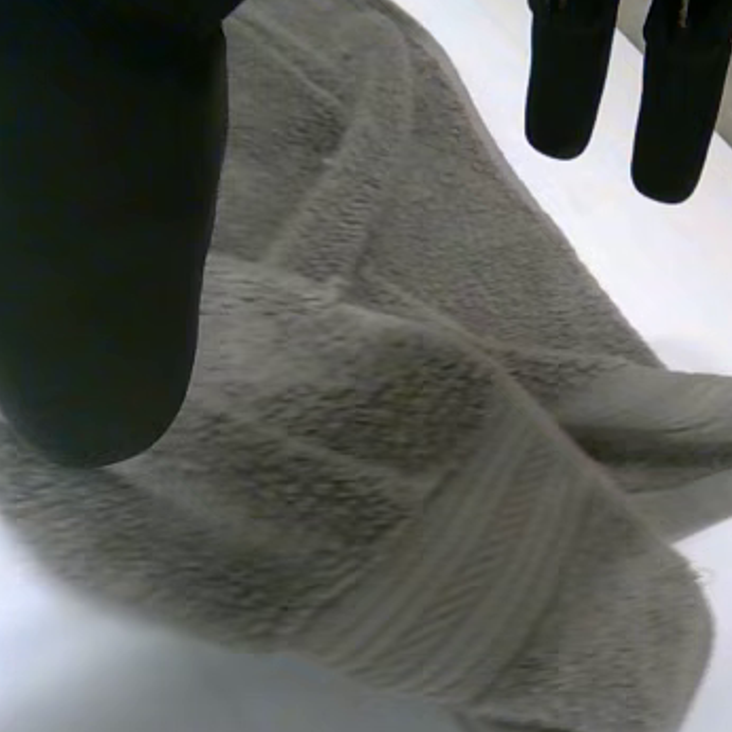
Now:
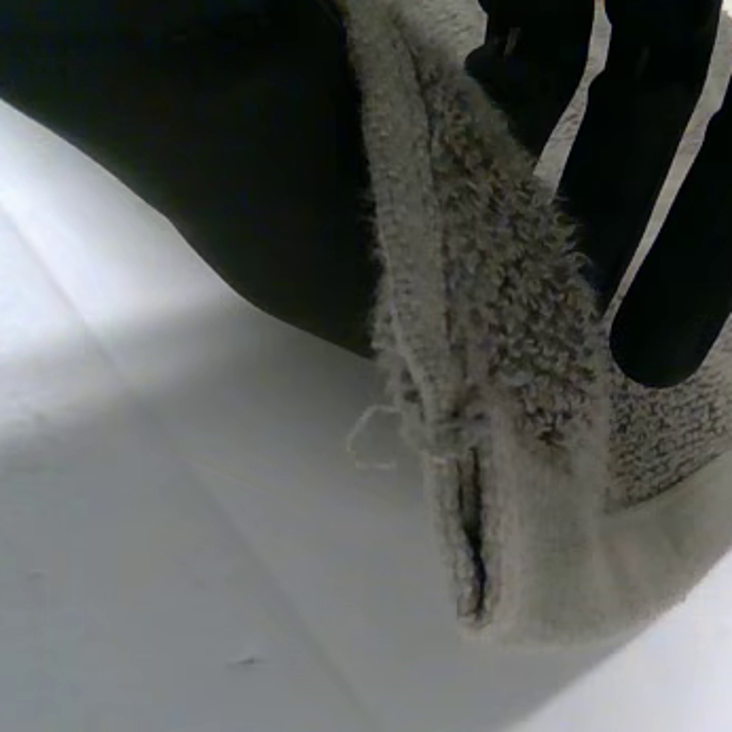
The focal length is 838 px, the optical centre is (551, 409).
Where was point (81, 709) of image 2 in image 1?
out of view
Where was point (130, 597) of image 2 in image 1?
out of view
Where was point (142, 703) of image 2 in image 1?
out of view
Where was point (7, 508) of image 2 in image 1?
out of view
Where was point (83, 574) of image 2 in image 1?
out of view
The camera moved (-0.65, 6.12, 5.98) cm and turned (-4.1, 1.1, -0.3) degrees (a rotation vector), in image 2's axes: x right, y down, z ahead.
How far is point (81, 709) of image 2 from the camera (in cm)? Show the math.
In image 1: out of view, so can't triangulate
Estimated depth ≈ 10.3 cm
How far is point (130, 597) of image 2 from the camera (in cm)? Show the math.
In image 1: out of view, so can't triangulate
Estimated depth ≈ 11.4 cm
